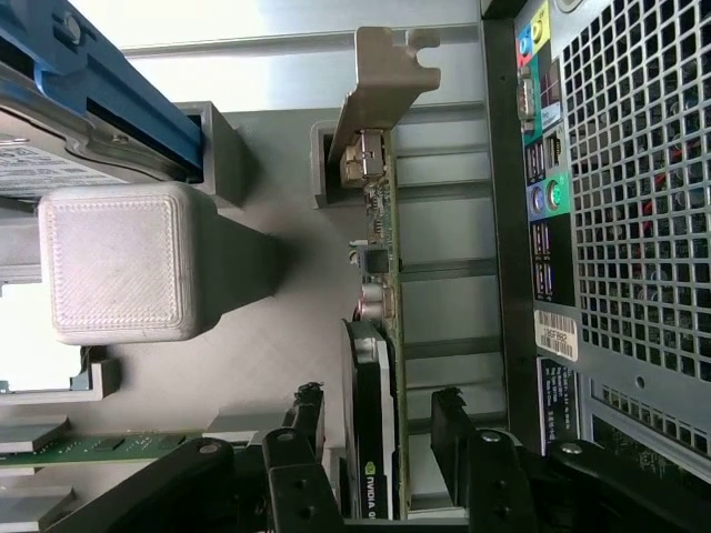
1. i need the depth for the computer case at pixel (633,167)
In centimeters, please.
~13.4 centimeters
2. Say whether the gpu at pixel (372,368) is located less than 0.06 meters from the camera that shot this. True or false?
False
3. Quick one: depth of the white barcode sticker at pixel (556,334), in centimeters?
~18.7 centimeters
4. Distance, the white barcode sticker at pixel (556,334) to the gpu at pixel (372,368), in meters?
~0.093 meters
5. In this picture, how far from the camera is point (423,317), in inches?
~8.8 inches
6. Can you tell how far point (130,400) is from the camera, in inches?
~8.5 inches
